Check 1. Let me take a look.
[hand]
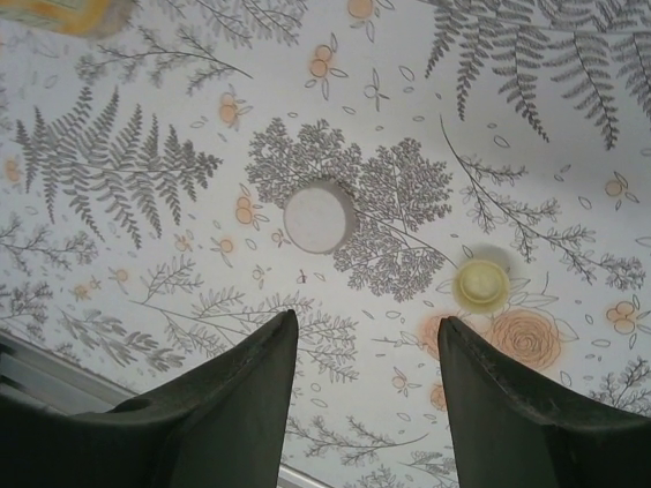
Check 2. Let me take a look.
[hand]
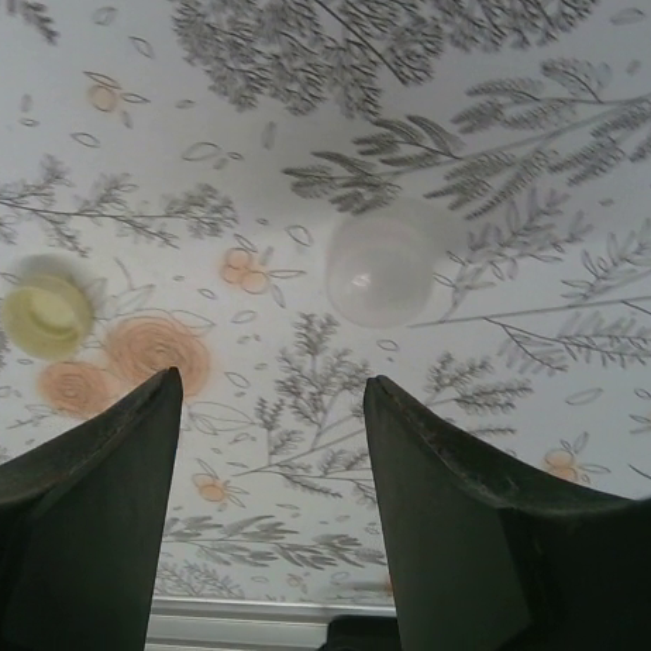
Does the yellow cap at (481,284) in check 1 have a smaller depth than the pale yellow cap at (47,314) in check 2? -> No
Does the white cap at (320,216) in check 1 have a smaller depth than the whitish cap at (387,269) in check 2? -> No
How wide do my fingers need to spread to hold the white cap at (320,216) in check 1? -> 40 mm
